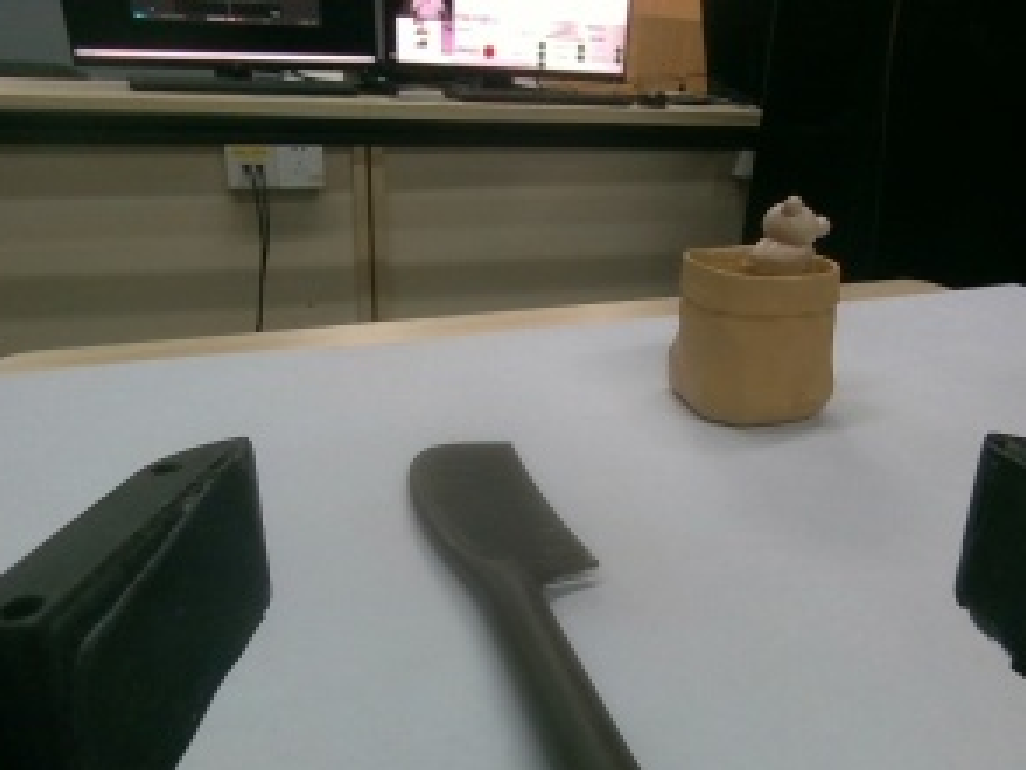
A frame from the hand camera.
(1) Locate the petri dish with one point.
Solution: I'd need a view that shows the petri dish, and this one doesn't.
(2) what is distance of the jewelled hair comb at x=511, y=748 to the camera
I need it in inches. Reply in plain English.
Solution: I don't see a jewelled hair comb.
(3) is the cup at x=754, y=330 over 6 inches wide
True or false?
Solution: False.
